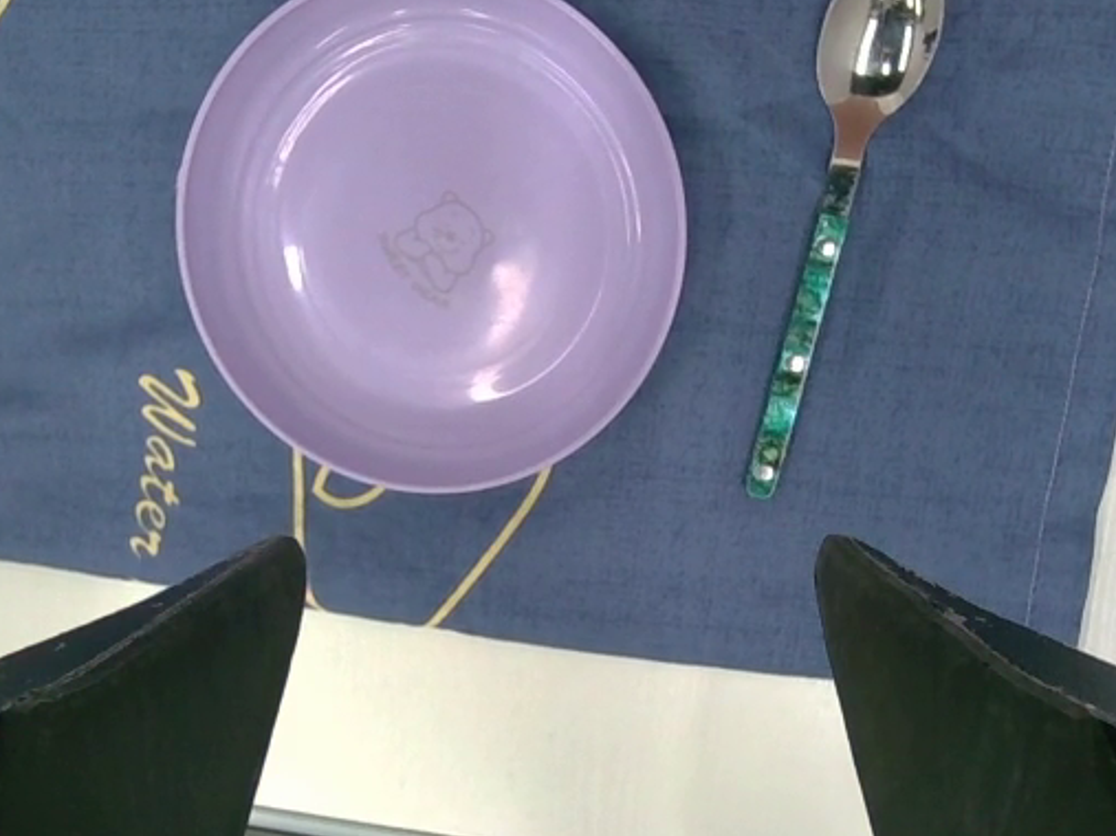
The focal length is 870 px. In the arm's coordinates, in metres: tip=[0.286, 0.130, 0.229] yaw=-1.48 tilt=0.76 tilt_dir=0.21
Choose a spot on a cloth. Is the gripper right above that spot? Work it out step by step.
Cloth: at (58, 421)
Going straight down, the gripper lands at: (620, 416)
Error right in the picture ≈ -0.252 m
Error up in the picture ≈ -0.008 m
Picture right, in the arm's axes = (cos(yaw), sin(yaw)) = (cos(-1.48), sin(-1.48)) = (0.091, -0.996)
Picture up, in the arm's axes = (-sin(yaw), cos(yaw)) = (0.996, 0.091)
Move = error right × picture right + error up × picture up = -0.252 × (0.091, -0.996) + (-0.008) × (0.996, 0.091) = (-0.031, 0.250) m
Goal = tip + move = (0.286, 0.130) + (-0.031, 0.250) = (0.255, 0.380) m
Length of the move = √((-0.031)² + 0.250²) = 0.252 m
Lined up (within 0.02 m)? 0.252 ≥ 0.02, so no
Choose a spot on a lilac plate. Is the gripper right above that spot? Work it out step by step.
Lilac plate: at (434, 214)
Going straight down, the gripper lands at: (620, 416)
Error right in the picture ≈ -0.077 m
Error up in the picture ≈ 0.081 m
Picture right, in the arm's axes = (cos(yaw), sin(yaw)) = (cos(-1.48), sin(-1.48)) = (0.091, -0.996)
Picture up, in the arm's axes = (-sin(yaw), cos(yaw)) = (0.996, 0.091)
Move = error right × picture right + error up × picture up = -0.077 × (0.091, -0.996) + 0.081 × (0.996, 0.091) = (0.074, 0.084) m
Goal = tip + move = (0.286, 0.130) + (0.074, 0.084) = (0.360, 0.214) m
Length of the move = √(0.074² + 0.084²) = 0.112 m
Lined up (within 0.02 m)? 0.112 ≥ 0.02, so no
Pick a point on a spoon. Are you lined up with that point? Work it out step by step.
Spoon: at (879, 36)
Going straight down, the gripper lands at: (620, 416)
Error right in the picture ≈ 0.090 m
Error up in the picture ≈ 0.140 m
Picture right, in the arm's axes = (cos(yaw), sin(yaw)) = (cos(-1.48), sin(-1.48)) = (0.091, -0.996)
Picture up, in the arm's axes = (-sin(yaw), cos(yaw)) = (0.996, 0.091)
Move = error right × picture right + error up × picture up = 0.090 × (0.091, -0.996) + 0.140 × (0.996, 0.091) = (0.148, -0.077) m
Goal = tip + move = (0.286, 0.130) + (0.148, -0.077) = (0.434, 0.053) m
Length of the move = √(0.148² + (-0.077)²) = 0.167 m
Lined up (within 0.02 m)? 0.167 ≥ 0.02, so no
